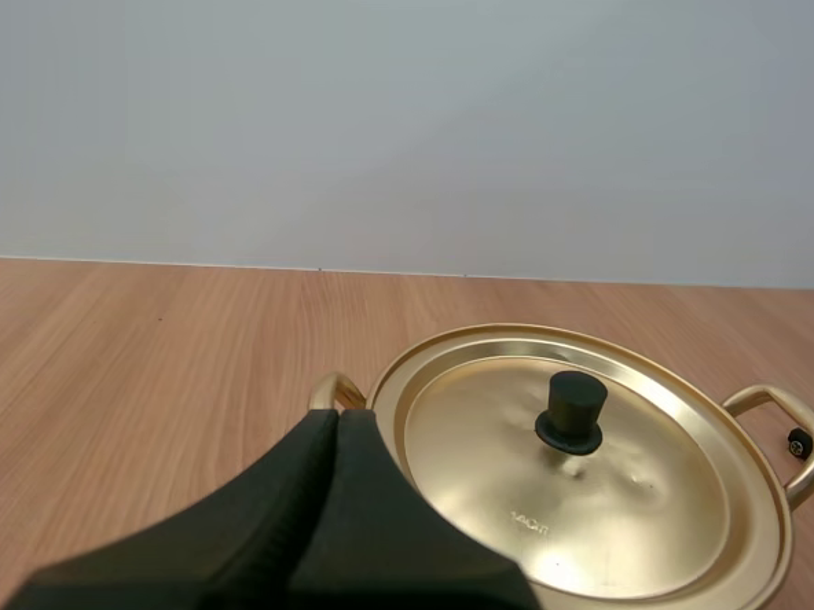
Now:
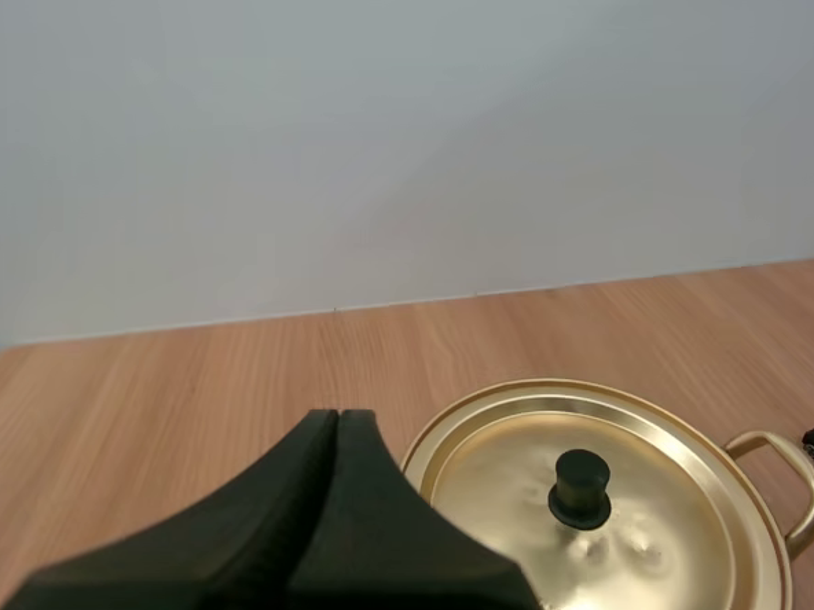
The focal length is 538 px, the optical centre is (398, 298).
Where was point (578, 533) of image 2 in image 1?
[566, 457]
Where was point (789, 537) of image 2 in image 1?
[788, 487]
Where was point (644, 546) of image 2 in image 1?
[635, 477]
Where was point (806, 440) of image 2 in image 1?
[792, 437]
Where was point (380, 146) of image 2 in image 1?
[391, 100]
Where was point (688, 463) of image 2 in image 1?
[681, 415]
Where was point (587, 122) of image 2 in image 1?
[599, 110]
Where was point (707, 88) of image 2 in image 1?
[718, 95]
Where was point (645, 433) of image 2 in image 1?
[636, 385]
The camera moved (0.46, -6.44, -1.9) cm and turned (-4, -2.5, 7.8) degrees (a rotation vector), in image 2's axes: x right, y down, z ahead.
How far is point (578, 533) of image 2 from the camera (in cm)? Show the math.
In image 1: (566, 457)
Lens distortion: small
Without the rotation = (566, 457) rotated by (4, 2.5, -7.8) degrees = (607, 394)
Parallax in y = 394 - 533 = -139 px
Pixels from centre = 394 - 298 = 96 px
Depth = (focal length · move down - pixels from centre · move ahead) / parallax = (538 · (-6.44) - 96 · (-1.9)) / (-139) = (-3464.72 - (-182.4)) / (-139) = -3282.32 / (-139) = 23.6 cm
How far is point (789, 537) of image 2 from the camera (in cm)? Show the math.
In image 1: (788, 487)
Lens distortion: small
Without the rotation = (788, 487) rotated by (4, 2.5, -7.8) degrees = (837, 395)
Parallax in y = 395 - 537 = -142 px
Pixels from centre = 395 - 298 = 97 px
Depth = (focal length · move down - pixels from centre · move ahead) / parallax = (538 · (-6.44) - 97 · (-1.9)) / (-142) = (-3464.72 - (-184.3)) / (-142) = -3280.42 / (-142) = 23.1 cm
